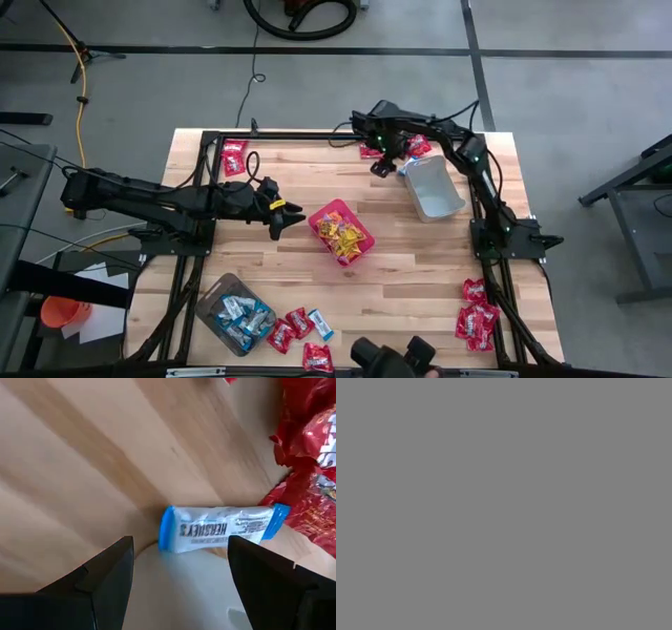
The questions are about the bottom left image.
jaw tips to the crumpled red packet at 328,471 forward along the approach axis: 1.2 inches.
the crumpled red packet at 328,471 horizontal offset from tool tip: Right by 3.3 inches.
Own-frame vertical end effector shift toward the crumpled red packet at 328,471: Up.
